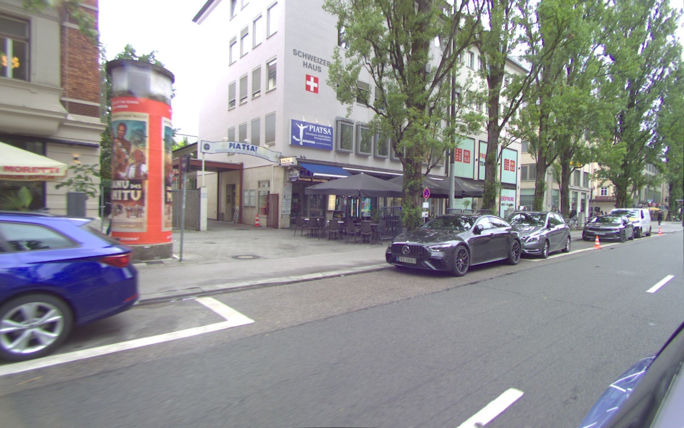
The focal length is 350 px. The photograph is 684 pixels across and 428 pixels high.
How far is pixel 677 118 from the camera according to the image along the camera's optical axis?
117 feet

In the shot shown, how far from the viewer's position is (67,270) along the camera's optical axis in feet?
12.1

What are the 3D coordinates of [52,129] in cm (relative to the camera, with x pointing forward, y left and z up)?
(1219, 981, 267)

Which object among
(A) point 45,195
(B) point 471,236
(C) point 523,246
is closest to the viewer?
(B) point 471,236

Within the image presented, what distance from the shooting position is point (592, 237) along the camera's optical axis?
19758 millimetres

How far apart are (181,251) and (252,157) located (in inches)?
497

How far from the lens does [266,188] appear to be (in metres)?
20.8

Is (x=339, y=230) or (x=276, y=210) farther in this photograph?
(x=276, y=210)

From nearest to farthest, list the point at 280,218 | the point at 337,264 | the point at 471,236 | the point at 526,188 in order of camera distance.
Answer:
the point at 471,236
the point at 337,264
the point at 280,218
the point at 526,188

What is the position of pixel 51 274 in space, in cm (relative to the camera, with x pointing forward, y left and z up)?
(357, 289, -63)

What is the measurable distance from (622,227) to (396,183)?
469 inches

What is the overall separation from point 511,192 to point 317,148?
2561 cm

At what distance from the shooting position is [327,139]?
69.4ft

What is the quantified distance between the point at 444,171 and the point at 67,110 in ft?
82.1

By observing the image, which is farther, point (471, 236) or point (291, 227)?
point (291, 227)

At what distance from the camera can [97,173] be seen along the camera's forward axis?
363 inches

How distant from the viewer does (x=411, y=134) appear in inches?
475

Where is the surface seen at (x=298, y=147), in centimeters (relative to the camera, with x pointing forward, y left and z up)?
(2004, 219, 338)

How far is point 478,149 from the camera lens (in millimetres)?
32830

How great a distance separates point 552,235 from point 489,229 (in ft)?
14.1

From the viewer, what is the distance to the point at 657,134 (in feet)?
121

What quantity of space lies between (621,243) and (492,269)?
40.1 ft

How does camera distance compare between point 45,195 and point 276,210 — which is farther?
point 276,210
